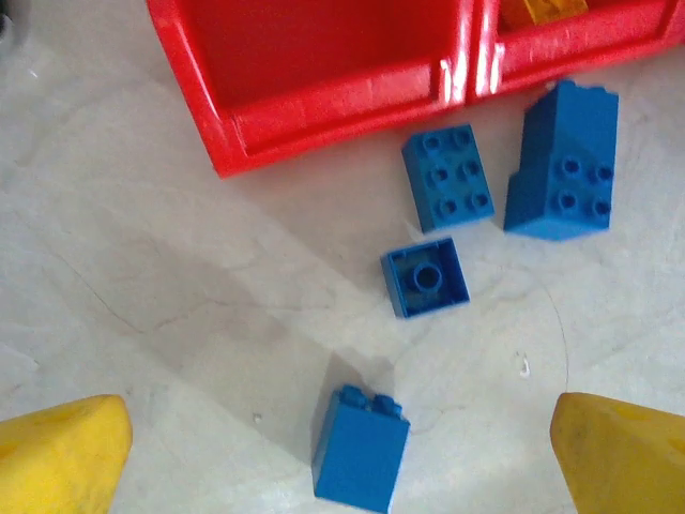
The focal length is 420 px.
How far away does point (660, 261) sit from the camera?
229mm

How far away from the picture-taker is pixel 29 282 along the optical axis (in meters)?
0.198

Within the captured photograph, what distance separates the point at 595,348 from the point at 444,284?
0.095 m

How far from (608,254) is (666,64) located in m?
0.122

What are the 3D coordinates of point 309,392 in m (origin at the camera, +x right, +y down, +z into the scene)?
(-0.013, 0.065, 0.203)

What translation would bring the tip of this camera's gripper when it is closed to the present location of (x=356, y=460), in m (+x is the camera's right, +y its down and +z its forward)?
(0.008, 0.048, 0.079)

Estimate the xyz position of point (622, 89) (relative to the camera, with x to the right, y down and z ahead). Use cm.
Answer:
(16.5, -9.8, 24.0)

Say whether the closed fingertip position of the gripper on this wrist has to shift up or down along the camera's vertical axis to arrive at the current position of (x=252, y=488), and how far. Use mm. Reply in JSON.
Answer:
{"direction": "down", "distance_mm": 73}

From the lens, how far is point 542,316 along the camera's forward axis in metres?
0.219

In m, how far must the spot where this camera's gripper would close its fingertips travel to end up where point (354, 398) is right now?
0.094

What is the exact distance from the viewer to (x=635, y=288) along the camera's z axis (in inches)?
8.90

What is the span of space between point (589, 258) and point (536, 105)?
0.285ft

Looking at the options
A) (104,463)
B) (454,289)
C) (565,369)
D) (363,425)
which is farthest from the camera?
(565,369)

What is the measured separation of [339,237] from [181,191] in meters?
0.083

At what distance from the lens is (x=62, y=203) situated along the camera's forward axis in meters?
0.204

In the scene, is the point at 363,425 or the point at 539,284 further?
the point at 539,284

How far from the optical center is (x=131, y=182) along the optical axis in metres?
0.208

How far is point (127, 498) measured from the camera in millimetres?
190

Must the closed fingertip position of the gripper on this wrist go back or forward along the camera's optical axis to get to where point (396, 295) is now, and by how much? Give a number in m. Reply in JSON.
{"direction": "forward", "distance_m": 0.103}

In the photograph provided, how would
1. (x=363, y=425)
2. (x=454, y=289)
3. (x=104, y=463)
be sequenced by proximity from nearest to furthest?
(x=104, y=463), (x=363, y=425), (x=454, y=289)

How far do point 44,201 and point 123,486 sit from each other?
14.0cm

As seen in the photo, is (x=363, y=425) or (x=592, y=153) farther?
(x=592, y=153)

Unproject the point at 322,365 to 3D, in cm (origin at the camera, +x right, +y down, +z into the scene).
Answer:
(-0.7, 5.2, 20.6)

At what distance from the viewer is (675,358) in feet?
0.732

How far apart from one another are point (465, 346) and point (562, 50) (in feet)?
0.492

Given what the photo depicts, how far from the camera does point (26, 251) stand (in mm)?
199

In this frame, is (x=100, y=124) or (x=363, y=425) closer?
(x=363, y=425)
